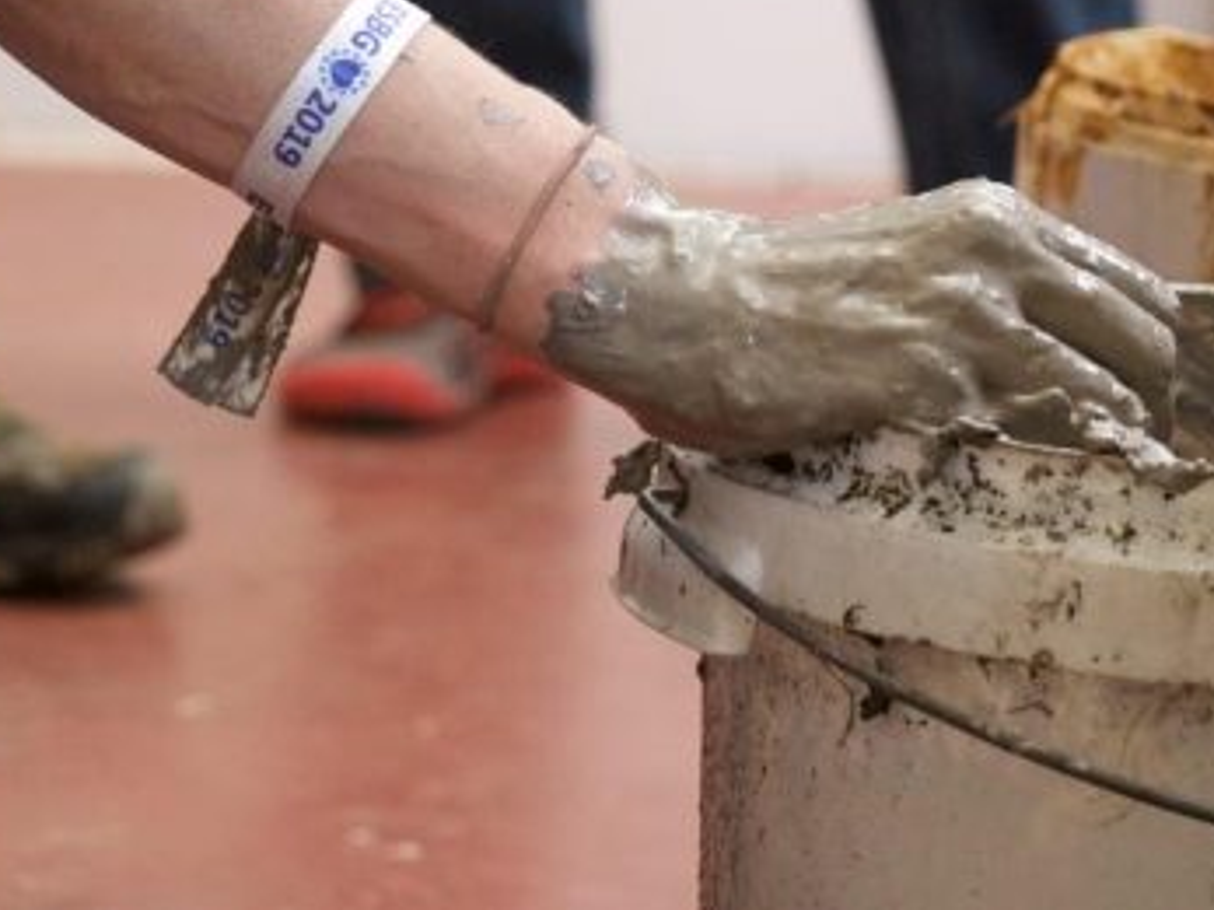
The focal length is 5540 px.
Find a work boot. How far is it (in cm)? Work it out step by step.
Location: (404, 369)
Endpoints: (285, 376), (551, 369)
Size in the image = sqrt((551 - 285)^2 + (376 - 369)^2) = 266 px
Physical size ≈ 15.3 cm
Depth = focal length * physical size / size in the image = 5540 * 15.3 / 266 = 318.7 cm
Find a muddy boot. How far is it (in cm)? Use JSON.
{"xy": [36, 505], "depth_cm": 272.3}
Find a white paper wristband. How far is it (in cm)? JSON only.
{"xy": [327, 99], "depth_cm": 173.0}
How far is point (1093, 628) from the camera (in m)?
1.650
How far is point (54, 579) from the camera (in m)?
2.736
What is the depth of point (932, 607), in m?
1.673
